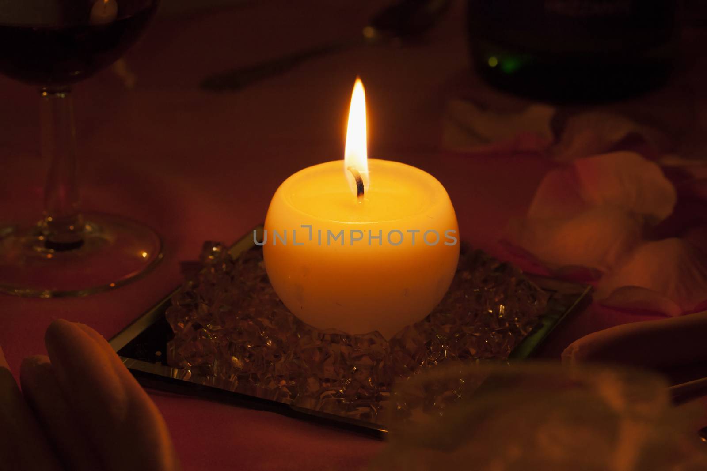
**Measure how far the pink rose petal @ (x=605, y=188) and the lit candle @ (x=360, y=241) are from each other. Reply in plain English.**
The distance of the pink rose petal @ (x=605, y=188) from the lit candle @ (x=360, y=241) is about 0.166 metres.

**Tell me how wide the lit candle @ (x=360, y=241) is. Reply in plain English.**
The lit candle @ (x=360, y=241) is approximately 0.063 metres in width.

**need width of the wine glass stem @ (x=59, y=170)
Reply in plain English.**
Width-wise, the wine glass stem @ (x=59, y=170) comes in at 0.010 metres.

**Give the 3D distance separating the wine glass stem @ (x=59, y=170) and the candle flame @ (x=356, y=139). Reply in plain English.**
Going straight from the wine glass stem @ (x=59, y=170) to the candle flame @ (x=356, y=139) covers 0.139 metres.

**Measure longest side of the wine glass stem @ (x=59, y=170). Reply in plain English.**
The actual length of the wine glass stem @ (x=59, y=170) is close to 0.064 metres.

